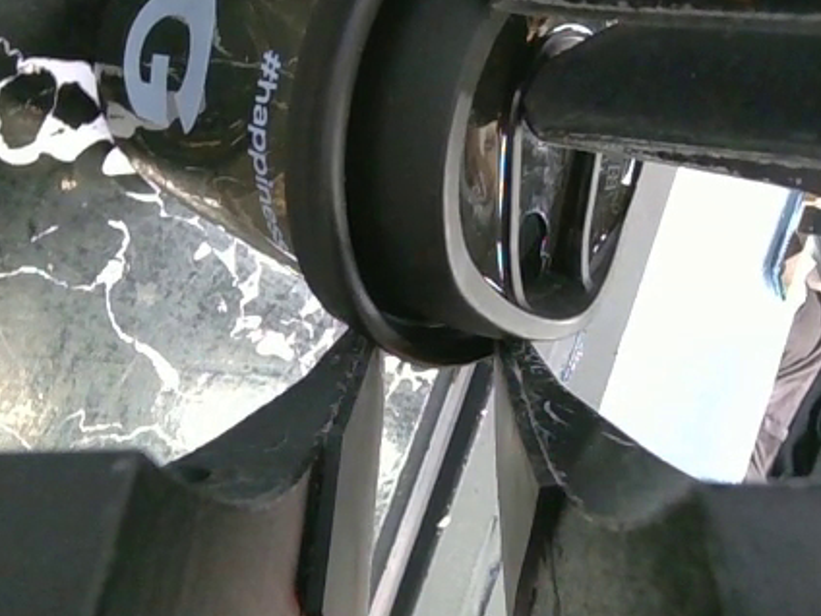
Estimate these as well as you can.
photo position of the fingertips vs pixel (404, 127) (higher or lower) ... lower
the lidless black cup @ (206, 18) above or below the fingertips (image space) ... above
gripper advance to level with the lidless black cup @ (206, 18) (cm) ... 4
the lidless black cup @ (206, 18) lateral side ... left
